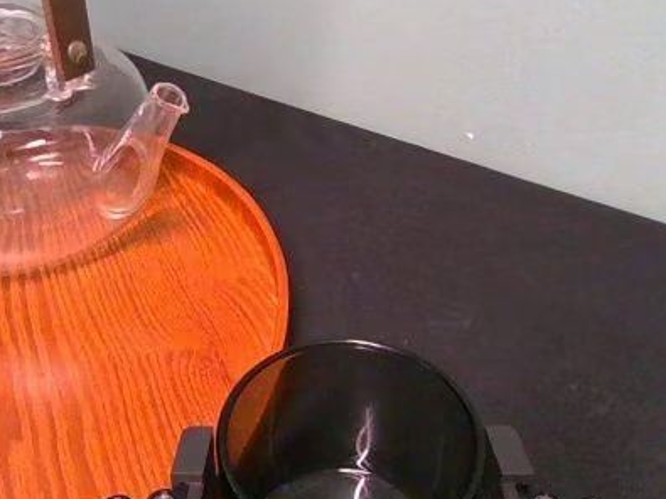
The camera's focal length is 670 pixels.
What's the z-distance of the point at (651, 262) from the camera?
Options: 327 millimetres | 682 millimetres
327 millimetres

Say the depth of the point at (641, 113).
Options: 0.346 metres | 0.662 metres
0.346 metres

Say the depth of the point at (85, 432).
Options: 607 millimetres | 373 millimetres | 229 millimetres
229 millimetres

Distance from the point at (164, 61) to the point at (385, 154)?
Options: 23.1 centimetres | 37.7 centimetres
23.1 centimetres

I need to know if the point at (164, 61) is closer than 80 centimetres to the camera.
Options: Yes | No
Yes

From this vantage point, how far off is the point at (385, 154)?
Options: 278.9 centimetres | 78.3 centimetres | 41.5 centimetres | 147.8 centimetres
41.5 centimetres

